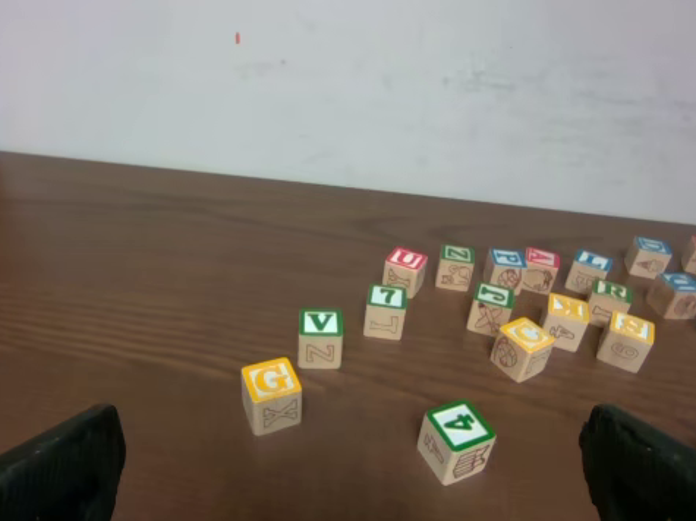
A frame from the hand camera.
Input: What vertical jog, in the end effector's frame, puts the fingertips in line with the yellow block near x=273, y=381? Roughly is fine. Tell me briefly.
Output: You'd move 117 millimetres down.
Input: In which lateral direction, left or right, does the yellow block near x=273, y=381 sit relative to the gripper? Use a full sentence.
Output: With the gripper as reference, the yellow block near x=273, y=381 sits to the left.
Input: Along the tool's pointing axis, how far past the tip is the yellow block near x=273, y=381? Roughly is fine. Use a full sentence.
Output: Moving straight along its axis, the tool tip reaches the level of the yellow block near x=273, y=381 after 156 millimetres.
